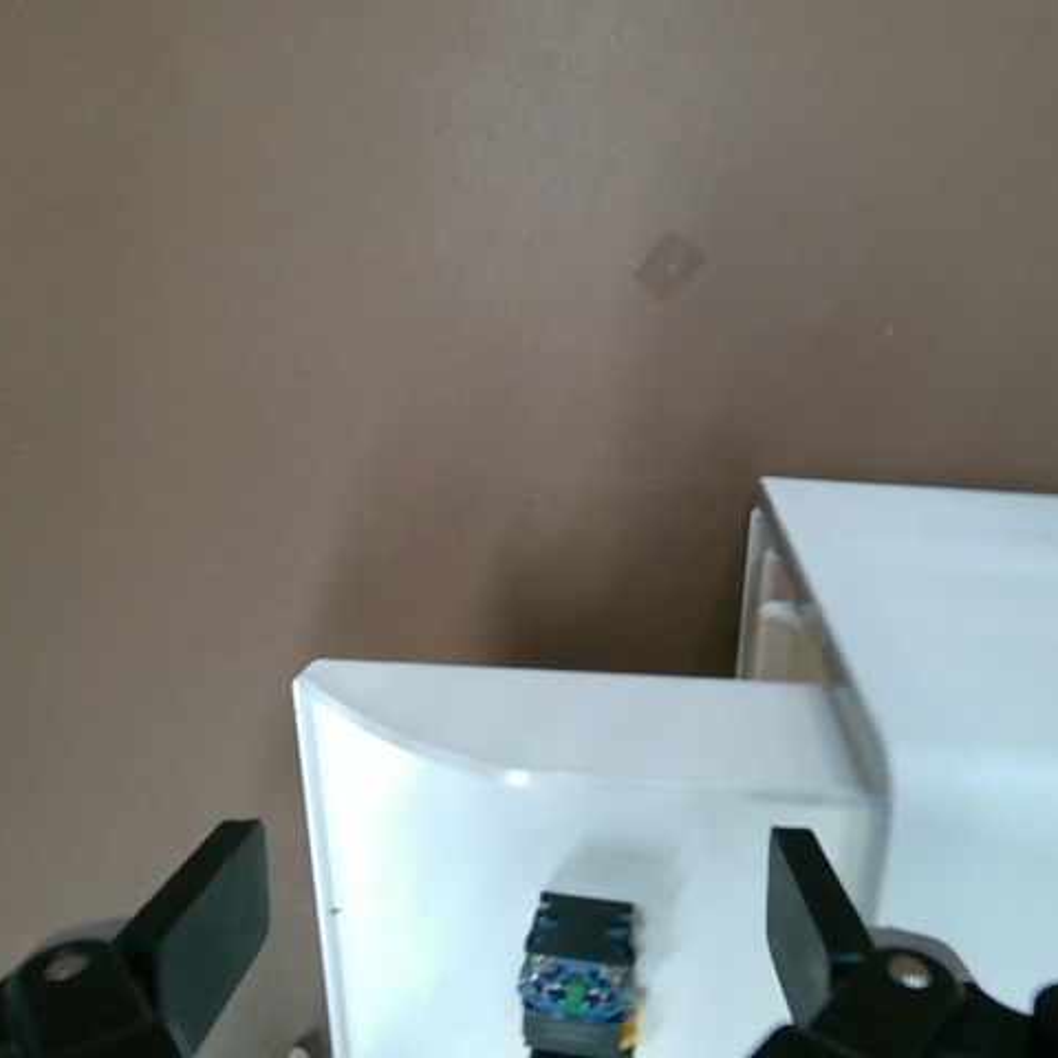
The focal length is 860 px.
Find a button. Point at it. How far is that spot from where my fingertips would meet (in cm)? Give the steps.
Where the fingertips would meet: pixel (524, 843), depth ~ 16.4 cm
Button: pixel (580, 979), depth ~ 26.2 cm
Forward = object depth - fingertip depth = 26.2 - 16.4 = 9.8 cm
Right of the fingertips ~ 1.1 cm
Down from the fingertips ~ 7.9 cm
Total distance = sqrt(forward**2 + right**2 + down**2) = sqrt(9.8**2 + 1.1**2 + 7.9**2) = 12.6 cm
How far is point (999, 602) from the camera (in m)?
0.288
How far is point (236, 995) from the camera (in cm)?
58.0
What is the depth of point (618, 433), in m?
0.453
